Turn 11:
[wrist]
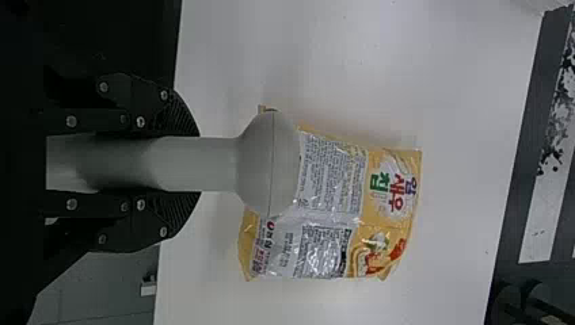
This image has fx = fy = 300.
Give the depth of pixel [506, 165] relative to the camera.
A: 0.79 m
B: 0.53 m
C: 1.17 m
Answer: B
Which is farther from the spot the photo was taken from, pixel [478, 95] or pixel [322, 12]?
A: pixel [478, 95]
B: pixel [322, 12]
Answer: A
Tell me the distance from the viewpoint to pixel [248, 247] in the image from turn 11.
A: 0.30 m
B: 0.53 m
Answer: A
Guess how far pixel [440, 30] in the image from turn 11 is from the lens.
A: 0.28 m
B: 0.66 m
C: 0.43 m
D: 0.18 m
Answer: C
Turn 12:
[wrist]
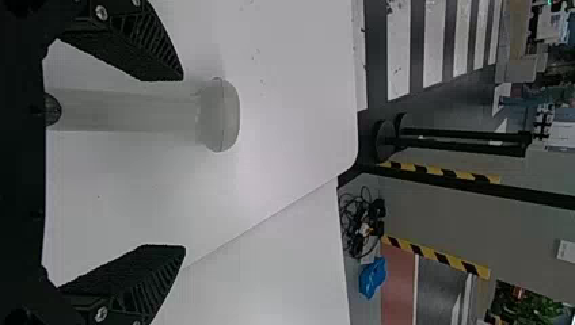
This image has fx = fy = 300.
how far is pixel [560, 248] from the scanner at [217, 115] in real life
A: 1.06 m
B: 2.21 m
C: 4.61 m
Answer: B
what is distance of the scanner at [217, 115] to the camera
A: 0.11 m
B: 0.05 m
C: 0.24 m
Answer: C
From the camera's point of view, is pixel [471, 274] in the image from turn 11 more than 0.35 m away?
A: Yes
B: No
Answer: A
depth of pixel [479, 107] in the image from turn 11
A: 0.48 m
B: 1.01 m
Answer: A
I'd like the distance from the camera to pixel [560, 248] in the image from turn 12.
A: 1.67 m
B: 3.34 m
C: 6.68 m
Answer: A
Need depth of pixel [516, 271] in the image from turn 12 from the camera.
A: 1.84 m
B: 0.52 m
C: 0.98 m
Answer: A
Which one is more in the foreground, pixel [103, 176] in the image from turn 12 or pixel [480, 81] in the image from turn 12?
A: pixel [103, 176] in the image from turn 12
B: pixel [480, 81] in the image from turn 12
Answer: A
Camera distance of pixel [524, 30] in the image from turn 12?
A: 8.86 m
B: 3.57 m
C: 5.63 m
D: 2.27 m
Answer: C
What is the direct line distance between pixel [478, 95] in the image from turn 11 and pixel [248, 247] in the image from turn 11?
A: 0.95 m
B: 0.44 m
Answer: B
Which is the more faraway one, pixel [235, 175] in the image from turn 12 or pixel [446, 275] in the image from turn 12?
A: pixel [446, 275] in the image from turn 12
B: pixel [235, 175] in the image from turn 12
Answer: A
